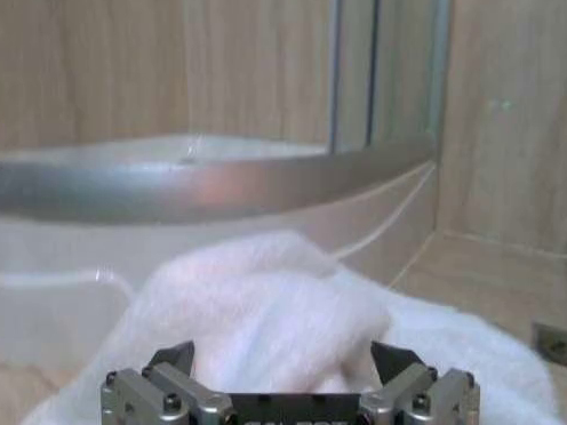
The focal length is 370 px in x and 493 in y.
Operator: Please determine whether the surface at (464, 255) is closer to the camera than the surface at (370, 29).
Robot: no
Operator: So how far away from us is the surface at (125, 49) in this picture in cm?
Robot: I'd say 116.7 cm.
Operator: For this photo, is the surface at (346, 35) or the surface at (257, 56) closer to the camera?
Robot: The surface at (346, 35) is closer.
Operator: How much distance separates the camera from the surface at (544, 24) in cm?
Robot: That's 82.6 cm.
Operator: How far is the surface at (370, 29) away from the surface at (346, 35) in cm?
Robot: About 4.6 cm, straight-line.
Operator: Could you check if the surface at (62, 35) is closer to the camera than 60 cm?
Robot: no
